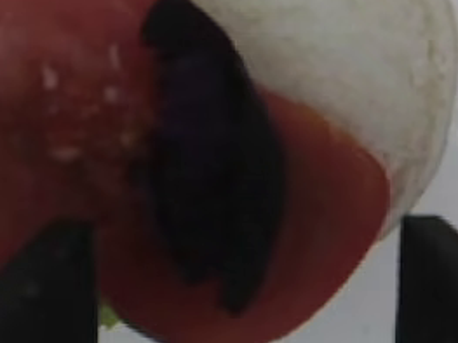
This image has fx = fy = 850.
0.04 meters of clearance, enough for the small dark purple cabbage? Yes
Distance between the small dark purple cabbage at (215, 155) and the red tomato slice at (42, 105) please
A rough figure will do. Approximately 0.03 meters.
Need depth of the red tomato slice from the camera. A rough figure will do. About 0.14 meters.
